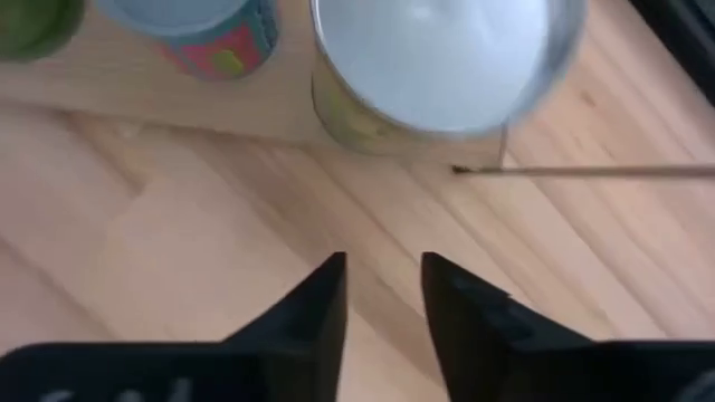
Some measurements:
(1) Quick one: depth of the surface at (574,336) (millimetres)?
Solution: That's 62 millimetres.
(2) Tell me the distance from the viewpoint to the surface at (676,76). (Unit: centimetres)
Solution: 25.7 centimetres from the camera.
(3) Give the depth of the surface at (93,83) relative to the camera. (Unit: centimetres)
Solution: The surface at (93,83) sits about 17.4 centimetres away.
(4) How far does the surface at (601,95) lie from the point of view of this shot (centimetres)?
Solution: 25.2 centimetres from the camera.
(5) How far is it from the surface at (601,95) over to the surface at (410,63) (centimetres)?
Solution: About 23.0 centimetres.
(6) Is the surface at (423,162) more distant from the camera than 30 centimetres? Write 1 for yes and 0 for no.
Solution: 0
